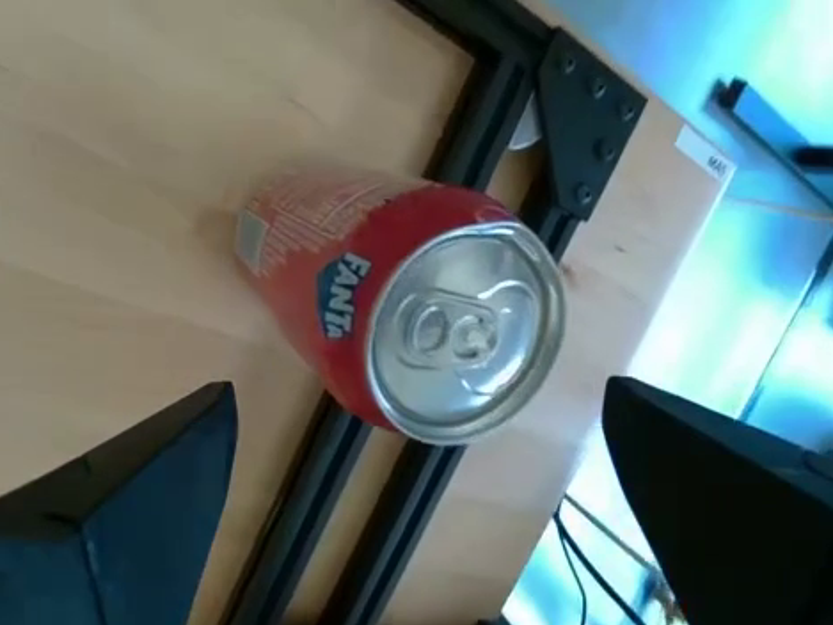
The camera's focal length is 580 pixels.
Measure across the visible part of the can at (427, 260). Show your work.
True size ≈ 5.6 cm
Edge pixels: (318, 370), (490, 198)
Size in the image = sqrt((490 - 318)^2 + (370 - 198)^2) = 243 px
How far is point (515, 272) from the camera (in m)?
0.132
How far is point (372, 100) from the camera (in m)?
0.229
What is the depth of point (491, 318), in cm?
13.3
